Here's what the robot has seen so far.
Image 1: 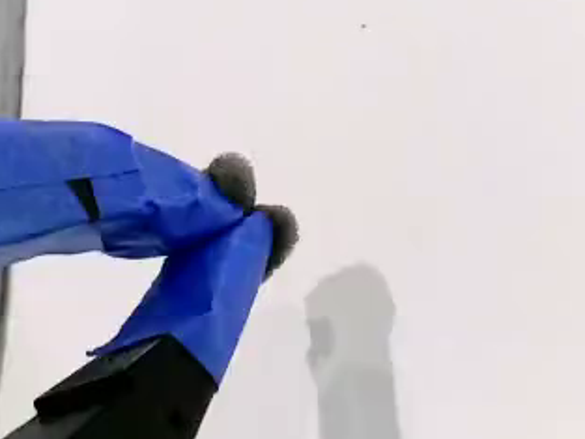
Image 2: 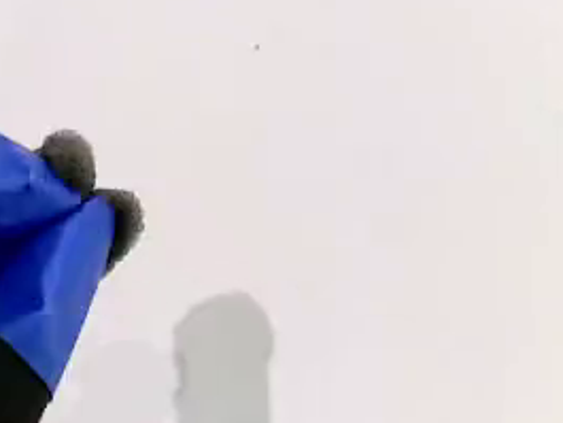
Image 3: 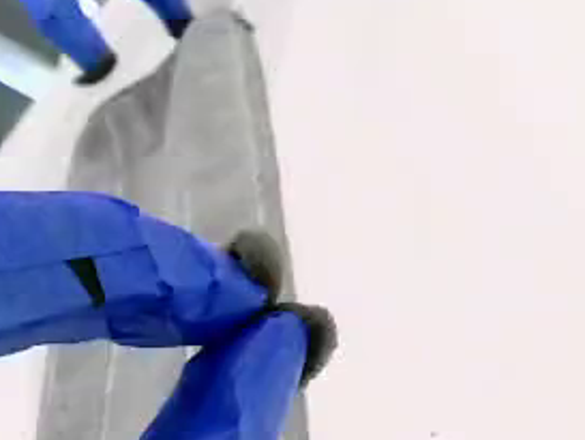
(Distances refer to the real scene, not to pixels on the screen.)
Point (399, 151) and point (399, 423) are 9 cm apart.
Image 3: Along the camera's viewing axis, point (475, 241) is 23 cm out.
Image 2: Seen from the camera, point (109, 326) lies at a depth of 19 cm.
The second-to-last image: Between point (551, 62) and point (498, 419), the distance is 5 cm.
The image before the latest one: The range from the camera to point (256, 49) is 18 cm.
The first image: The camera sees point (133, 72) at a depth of 25 cm.
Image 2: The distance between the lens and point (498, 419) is 13 cm.
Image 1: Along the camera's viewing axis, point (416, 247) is 15 cm out.
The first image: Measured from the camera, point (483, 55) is 15 cm away.
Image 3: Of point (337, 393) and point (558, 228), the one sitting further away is point (337, 393).
